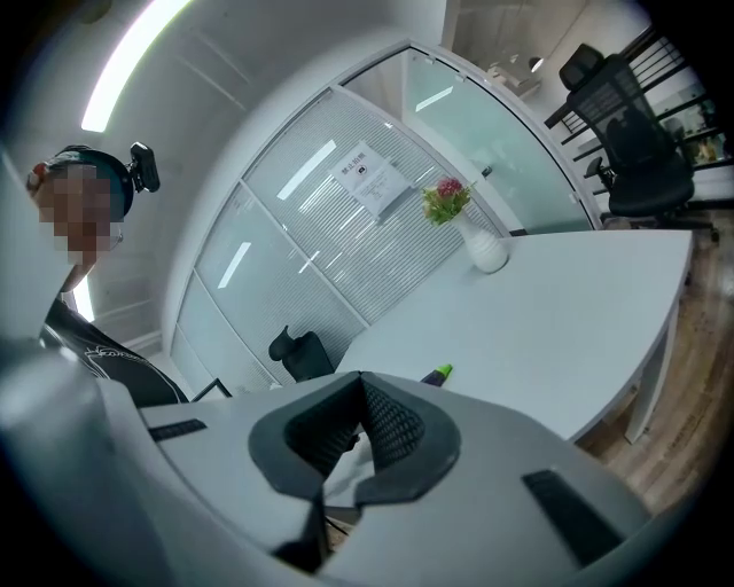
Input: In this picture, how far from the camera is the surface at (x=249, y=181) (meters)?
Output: From the viewpoint of this photo, the surface at (x=249, y=181) is 1.204 m away.
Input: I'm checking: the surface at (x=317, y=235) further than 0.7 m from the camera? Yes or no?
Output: Yes
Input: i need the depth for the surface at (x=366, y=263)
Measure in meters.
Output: From the lens, the surface at (x=366, y=263) is about 1.171 m away.
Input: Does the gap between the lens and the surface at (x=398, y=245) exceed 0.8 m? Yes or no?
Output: Yes
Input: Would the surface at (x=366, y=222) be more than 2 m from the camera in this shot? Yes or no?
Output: No
